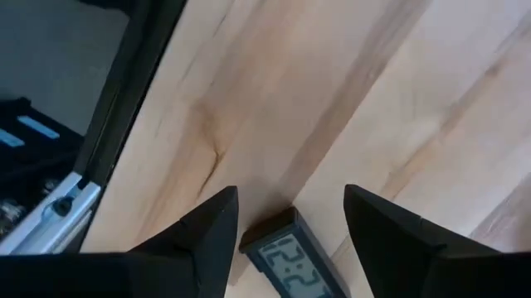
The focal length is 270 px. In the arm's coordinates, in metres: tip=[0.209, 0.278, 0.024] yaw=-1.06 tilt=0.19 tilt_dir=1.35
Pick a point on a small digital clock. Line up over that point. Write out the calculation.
Small digital clock: at (285, 264)
Where the gripper would land: (299, 172)
Error right in the picture ≈ -0.005 m
Error up in the picture ≈ -0.048 m
Picture right, in the arm's axes = (cos(yaw), sin(yaw)) = (cos(-1.06), sin(-1.06)) = (0.489, -0.872)
Picture up, in the arm's axes = (-sin(yaw), cos(yaw)) = (0.872, 0.489)
Move = error right × picture right + error up × picture up = -0.005 × (0.489, -0.872) + (-0.048) × (0.872, 0.489) = (-0.044, -0.019) m
New position = tip + move = (0.209, 0.278) + (-0.044, -0.019) = (0.165, 0.259) m
Length of the move = √((-0.044)² + (-0.019)²) = 0.048 m
Lined up before the move (within 0.02 m)? 0.048 ≥ 0.02, so no
